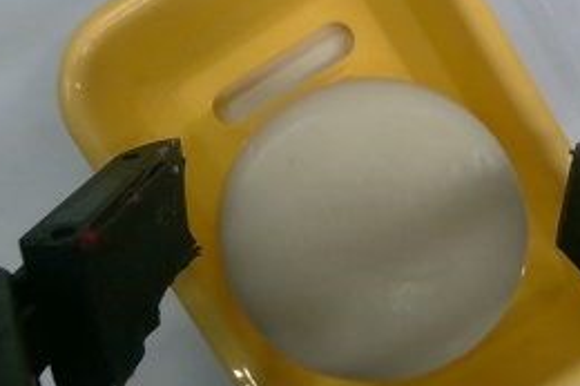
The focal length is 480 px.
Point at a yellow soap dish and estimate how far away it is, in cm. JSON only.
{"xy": [192, 30], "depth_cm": 11.8}
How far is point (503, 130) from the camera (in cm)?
11.2
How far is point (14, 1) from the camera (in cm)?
14.1
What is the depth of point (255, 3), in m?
0.123
